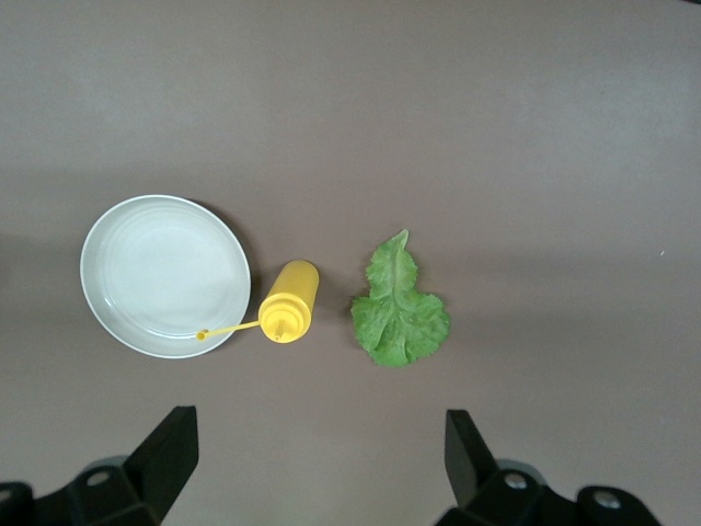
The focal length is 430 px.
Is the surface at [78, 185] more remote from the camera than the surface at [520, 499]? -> yes
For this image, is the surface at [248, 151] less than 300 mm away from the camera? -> no
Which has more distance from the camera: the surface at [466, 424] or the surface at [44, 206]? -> surface at [44, 206]
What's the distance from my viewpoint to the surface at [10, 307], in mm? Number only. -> 529
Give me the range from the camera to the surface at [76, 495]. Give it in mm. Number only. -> 99
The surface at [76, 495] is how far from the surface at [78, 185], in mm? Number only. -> 495
